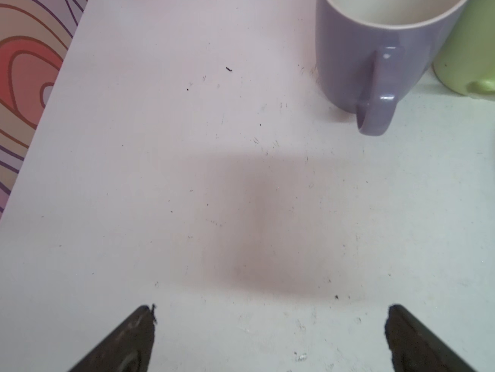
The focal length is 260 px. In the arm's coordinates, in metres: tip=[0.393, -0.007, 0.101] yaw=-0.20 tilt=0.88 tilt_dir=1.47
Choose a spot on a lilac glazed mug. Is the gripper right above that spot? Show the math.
Lilac glazed mug: pixel (372, 55)
Going straight down, the gripper lands at: (283, 311)
Gap right in the image ≈ 0.061 m
Gap up in the image ≈ 0.129 m
Image right, in the arm's axes = (cos(yaw), sin(yaw)) = (cos(-0.20), sin(-0.20)) = (0.980, -0.199)
Image up, in the arm's axes = (-sin(yaw), cos(yaw)) = (0.199, 0.980)
Move = gap right × image right + gap up × image up = 0.061 × (0.980, -0.199) + 0.129 × (0.199, 0.980) = (0.085, 0.114) m
Goal = tip + move = (0.393, -0.007) + (0.085, 0.114) = (0.478, 0.107) m
Length of the move = √(0.085² + 0.114²) = 0.142 m
Lined up (within 0.02 m)? 0.142 ≥ 0.02, so no
